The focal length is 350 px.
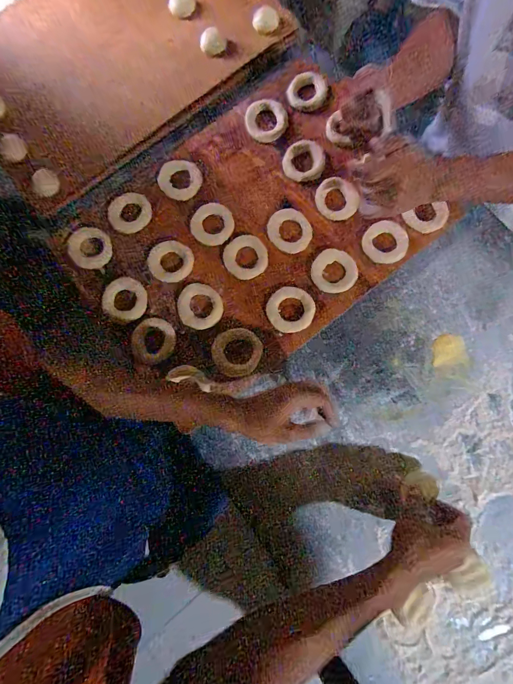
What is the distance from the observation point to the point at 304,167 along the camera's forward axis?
2.012 ft

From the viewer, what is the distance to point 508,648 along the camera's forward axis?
47.7 centimetres

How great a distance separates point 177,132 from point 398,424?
648mm

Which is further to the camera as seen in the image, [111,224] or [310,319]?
[111,224]

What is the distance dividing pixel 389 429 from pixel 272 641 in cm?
30.7

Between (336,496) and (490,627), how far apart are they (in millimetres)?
261

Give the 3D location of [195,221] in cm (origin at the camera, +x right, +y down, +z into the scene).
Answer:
(-10.5, -20.7, 60.4)

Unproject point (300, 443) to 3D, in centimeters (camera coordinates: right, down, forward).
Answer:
(6.8, 15.7, 54.2)

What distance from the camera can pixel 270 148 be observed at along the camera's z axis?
0.639 meters

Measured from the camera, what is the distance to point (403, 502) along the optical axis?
0.500 meters

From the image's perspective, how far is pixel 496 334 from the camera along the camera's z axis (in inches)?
21.76

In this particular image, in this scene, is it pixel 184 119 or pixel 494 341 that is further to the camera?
pixel 184 119

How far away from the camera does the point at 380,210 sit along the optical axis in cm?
59.4

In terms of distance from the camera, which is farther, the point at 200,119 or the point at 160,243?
the point at 200,119

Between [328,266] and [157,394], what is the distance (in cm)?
34.6

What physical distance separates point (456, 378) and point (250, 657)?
0.455 meters

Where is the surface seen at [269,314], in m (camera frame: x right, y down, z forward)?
(0.021, -0.046, 0.576)

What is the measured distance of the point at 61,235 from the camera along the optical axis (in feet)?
2.002

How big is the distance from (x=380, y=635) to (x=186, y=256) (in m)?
0.635

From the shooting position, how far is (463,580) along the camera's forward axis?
490 mm

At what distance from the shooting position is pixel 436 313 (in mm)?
563
